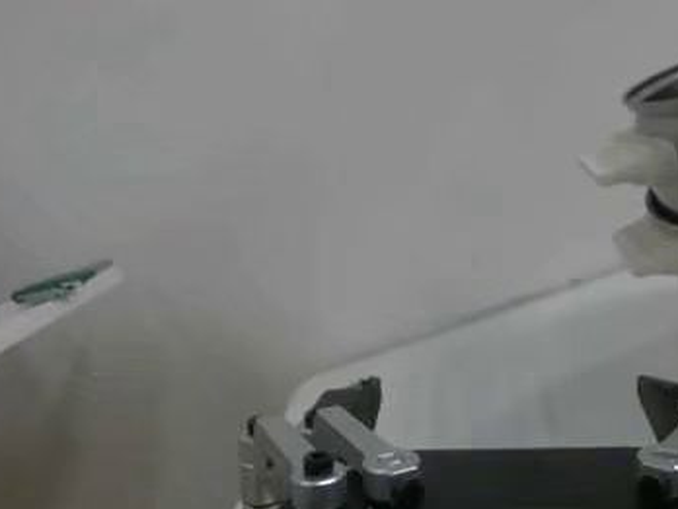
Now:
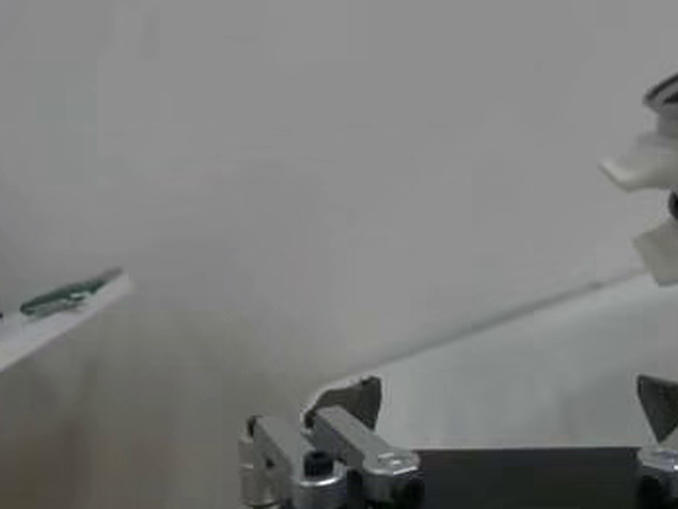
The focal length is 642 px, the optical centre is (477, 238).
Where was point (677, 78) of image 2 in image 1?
[655, 79]
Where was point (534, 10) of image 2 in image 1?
[522, 11]
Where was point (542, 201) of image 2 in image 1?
[528, 198]
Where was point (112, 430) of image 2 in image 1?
[99, 420]
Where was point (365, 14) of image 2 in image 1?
[355, 12]
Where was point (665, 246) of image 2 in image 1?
[642, 240]
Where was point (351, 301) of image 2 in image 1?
[339, 294]
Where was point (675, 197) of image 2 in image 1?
[651, 193]
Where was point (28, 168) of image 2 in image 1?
[18, 160]
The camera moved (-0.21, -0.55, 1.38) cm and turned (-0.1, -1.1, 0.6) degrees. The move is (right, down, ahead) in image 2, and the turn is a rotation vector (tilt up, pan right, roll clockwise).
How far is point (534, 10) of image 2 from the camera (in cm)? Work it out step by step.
Match in image 1: (522, 11)
Lens distortion: small
Corrected for the turn = (522, 11) rotated by (0.1, 1.1, -0.6) degrees = (532, 9)
Shift in x = 532 - 534 = -2 px, too small to triangulate
Depth ≈ 66.2 cm
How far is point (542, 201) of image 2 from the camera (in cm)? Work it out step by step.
Match in image 1: (528, 198)
Lens distortion: small
Corrected for the turn = (528, 198) rotated by (0.1, 1.1, -0.6) degrees = (540, 196)
Shift in y = 196 - 201 = -5 px, too small to triangulate
Depth ≈ 71.1 cm
